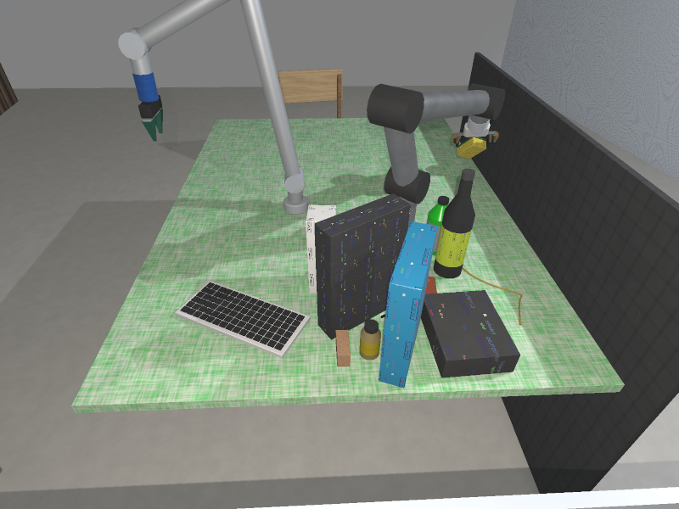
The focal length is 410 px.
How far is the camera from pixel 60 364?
6.009 feet

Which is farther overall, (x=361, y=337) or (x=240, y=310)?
(x=240, y=310)

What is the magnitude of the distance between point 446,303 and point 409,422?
0.858m

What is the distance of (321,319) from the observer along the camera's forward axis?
0.958 metres

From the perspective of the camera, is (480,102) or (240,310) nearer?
(240,310)

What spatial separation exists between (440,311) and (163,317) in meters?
0.661

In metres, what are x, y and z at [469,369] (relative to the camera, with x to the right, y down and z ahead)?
(0.272, 0.240, 0.865)

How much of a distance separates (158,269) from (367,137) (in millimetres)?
1123

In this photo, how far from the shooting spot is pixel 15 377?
1.775 m

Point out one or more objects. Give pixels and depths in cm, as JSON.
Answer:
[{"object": "keyboard", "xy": [244, 318], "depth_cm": 98.1}, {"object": "bottle", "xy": [370, 340], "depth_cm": 87.1}, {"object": "box", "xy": [467, 334], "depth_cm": 89.2}]

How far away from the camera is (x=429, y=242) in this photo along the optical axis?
787 millimetres

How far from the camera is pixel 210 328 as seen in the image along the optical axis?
0.971 m

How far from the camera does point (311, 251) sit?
98.9cm

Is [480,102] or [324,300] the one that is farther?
[480,102]

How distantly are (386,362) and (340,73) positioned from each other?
2159mm

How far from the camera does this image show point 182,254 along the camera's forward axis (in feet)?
3.935

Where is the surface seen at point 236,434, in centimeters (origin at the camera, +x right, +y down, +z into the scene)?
(-39.4, 68.9, 158.4)

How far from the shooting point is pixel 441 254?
1.092m
